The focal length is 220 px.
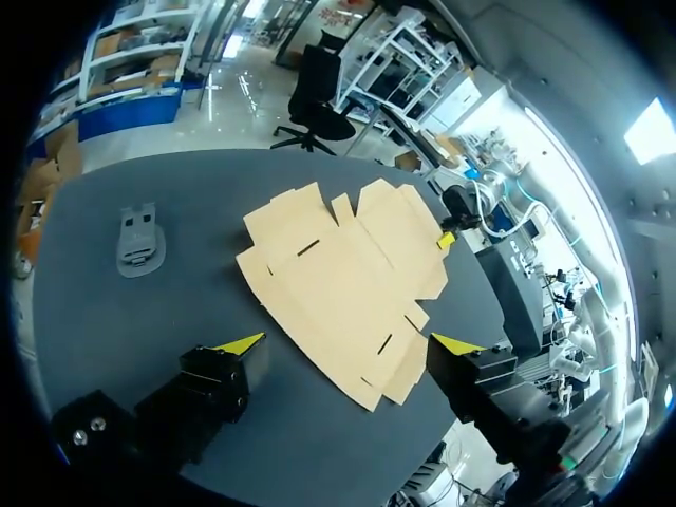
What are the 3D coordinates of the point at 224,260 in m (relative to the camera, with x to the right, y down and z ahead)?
(-0.171, -0.001, 0.275)

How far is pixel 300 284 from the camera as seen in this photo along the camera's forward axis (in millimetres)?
314

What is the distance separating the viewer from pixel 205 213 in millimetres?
288

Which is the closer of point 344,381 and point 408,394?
point 344,381

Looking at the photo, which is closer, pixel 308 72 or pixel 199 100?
pixel 308 72

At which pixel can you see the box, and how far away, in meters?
(338, 274), 0.358 meters

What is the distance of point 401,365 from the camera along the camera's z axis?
341mm

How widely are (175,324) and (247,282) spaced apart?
4.54 inches

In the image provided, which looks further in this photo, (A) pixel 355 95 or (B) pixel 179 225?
(A) pixel 355 95

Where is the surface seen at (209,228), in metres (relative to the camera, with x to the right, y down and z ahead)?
(-0.205, -0.048, 0.282)

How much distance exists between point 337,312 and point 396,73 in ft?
10.651

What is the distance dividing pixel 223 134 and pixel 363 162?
1.507m

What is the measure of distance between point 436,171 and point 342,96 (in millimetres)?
1940

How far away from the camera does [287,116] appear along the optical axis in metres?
2.022

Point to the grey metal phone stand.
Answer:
[139, 239]

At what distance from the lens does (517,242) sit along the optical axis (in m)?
1.637

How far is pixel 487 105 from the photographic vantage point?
9.512ft

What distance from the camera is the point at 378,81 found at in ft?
7.337

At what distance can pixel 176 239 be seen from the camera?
245 mm
